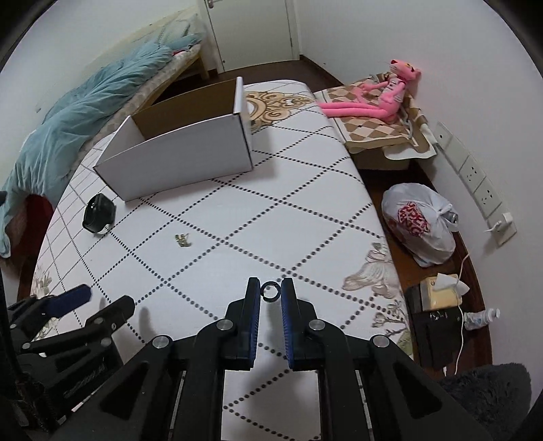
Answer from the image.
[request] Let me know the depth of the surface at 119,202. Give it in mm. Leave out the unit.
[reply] 232
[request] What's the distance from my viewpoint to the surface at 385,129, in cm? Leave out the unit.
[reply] 56.8
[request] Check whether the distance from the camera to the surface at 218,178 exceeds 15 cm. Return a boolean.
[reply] True
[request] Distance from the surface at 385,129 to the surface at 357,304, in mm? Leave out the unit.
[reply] 671
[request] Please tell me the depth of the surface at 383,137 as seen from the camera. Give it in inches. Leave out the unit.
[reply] 21.6
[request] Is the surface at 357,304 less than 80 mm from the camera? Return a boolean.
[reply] False
